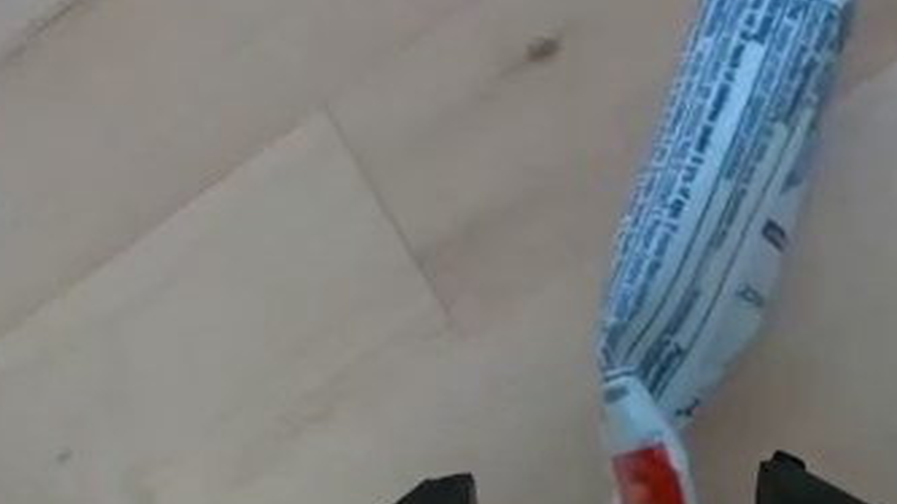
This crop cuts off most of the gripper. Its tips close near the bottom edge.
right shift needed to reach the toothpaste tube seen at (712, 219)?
Yes
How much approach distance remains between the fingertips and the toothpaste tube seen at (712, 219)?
The fingertips would draw level with the toothpaste tube seen at (712, 219) after a forward move of 12 mm.
